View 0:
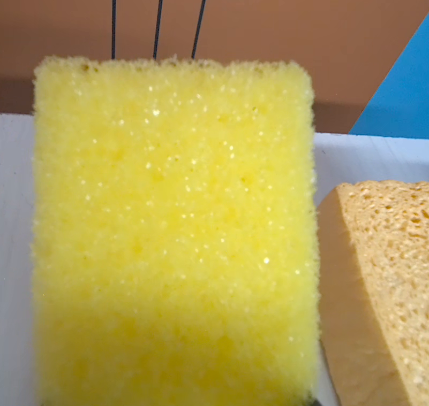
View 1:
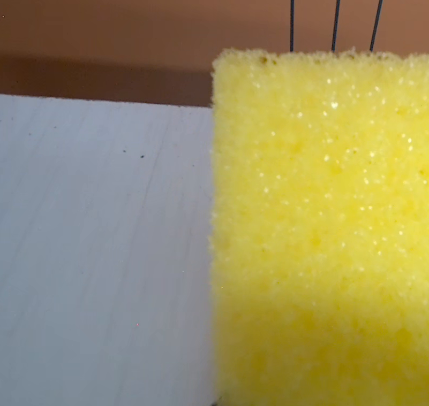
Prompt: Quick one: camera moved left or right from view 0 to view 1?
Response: left

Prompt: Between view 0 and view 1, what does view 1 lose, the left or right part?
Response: right

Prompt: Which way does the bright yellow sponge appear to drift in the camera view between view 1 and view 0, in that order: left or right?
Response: left

